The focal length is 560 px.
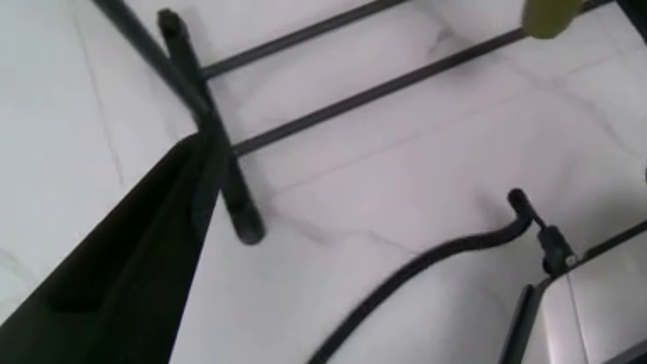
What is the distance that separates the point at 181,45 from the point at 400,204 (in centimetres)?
42.5

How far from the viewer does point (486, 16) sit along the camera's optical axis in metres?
0.888

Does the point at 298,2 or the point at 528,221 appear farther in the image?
the point at 298,2

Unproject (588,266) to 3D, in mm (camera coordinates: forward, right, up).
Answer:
(512, 256, -82)

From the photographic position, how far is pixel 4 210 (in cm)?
88.5

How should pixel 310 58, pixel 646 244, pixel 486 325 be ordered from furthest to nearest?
pixel 310 58
pixel 486 325
pixel 646 244

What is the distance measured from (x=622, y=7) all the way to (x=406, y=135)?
43.7 cm

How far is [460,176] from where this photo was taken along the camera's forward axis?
0.822m

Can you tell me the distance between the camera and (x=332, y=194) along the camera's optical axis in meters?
0.836

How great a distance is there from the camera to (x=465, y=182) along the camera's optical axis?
818 millimetres

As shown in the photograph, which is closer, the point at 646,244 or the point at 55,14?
the point at 646,244

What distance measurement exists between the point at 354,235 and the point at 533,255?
0.260m

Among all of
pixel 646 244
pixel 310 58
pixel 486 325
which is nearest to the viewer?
pixel 646 244

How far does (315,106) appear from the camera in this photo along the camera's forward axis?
0.877 meters

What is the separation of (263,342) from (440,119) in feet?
1.368

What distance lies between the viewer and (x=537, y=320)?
1.659ft

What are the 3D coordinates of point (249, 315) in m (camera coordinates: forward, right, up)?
(0.799, -0.100, -0.185)

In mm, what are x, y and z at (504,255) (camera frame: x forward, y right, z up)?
(781, 262, -107)

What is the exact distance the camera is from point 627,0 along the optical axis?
2.808ft

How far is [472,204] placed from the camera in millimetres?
808

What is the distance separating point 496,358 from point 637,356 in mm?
292

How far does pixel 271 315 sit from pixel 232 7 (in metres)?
0.506

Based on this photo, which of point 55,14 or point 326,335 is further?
point 55,14
